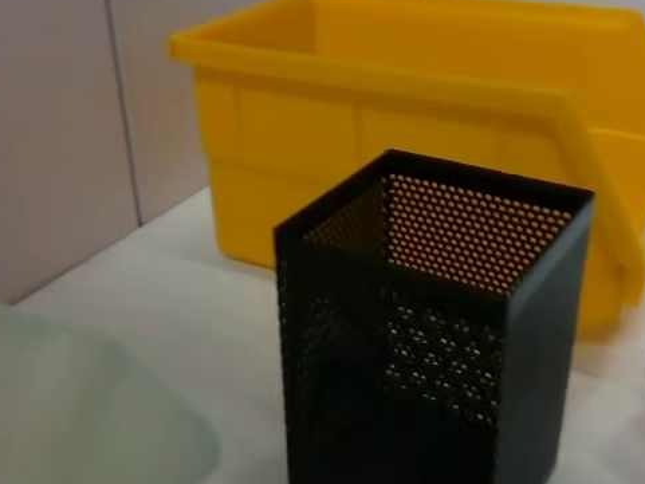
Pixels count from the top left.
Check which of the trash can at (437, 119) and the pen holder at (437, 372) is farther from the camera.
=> The trash can, by depth.
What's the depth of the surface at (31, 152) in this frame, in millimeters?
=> Around 391mm.
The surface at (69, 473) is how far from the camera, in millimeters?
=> 275mm from the camera.
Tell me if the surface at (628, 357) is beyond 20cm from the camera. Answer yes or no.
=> Yes.
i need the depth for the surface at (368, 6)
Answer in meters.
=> Its depth is about 0.457m.
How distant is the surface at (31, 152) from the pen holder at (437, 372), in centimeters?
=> Roughly 25.4cm.
